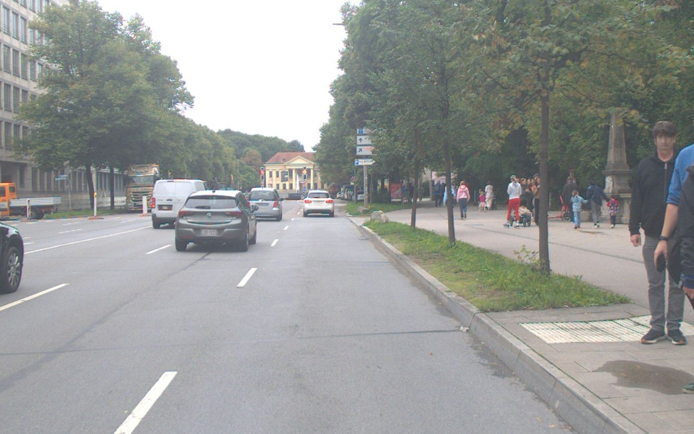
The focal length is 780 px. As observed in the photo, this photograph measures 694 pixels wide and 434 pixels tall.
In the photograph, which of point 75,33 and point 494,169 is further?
point 75,33

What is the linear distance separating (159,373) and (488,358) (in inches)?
115

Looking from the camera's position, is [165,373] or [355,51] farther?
[355,51]

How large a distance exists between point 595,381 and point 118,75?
60676 mm

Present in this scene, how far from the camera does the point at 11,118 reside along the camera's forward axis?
63973 mm

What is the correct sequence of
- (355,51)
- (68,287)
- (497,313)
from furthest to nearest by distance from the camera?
(355,51), (68,287), (497,313)

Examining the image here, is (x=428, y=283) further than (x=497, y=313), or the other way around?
(x=428, y=283)

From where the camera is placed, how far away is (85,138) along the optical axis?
5923 centimetres

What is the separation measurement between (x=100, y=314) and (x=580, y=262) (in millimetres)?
7599

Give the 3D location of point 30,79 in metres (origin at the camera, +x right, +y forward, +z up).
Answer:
(-28.01, 68.23, 11.51)

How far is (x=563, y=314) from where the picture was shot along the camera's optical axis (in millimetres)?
8246

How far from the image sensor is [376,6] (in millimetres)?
16581

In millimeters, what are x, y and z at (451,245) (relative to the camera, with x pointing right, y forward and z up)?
(2155, 16185, -568)

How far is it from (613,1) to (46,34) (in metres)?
58.2

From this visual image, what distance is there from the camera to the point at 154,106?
7372cm

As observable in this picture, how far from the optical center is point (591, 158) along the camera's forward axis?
3048 cm

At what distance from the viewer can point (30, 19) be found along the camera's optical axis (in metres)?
59.5

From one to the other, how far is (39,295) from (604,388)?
808cm

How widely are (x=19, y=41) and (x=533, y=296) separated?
6601 cm

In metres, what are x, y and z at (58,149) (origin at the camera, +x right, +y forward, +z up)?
(-21.61, 58.00, 4.83)

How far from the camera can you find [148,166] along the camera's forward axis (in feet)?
210

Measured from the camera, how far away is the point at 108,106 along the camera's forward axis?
58.3 meters

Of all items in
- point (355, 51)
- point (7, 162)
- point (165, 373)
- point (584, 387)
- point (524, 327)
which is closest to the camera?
point (584, 387)
